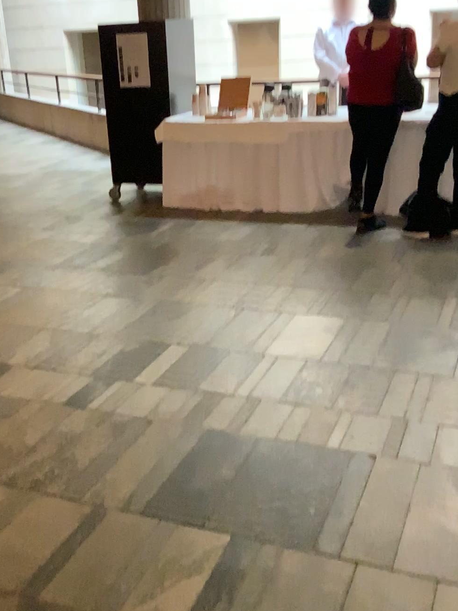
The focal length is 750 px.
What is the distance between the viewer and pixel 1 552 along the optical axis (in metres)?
2.24

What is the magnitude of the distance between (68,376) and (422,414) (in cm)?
159

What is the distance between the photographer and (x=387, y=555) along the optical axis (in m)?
2.19

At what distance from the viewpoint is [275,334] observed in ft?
12.7

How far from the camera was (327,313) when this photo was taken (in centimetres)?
413

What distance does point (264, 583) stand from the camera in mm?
2087

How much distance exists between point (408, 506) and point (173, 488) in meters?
0.79

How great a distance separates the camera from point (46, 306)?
4382 millimetres

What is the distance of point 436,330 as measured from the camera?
12.6ft

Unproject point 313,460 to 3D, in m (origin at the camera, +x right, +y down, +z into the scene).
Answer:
(0.31, 0.56, 2.69)

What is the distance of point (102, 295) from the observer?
4.54 m

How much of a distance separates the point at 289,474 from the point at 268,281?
2.23m

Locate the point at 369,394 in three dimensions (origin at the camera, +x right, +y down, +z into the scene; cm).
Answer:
(60, 38, 319)

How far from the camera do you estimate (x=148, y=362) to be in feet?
11.8

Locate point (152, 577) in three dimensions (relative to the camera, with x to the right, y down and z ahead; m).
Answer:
(-0.22, 0.79, 2.12)
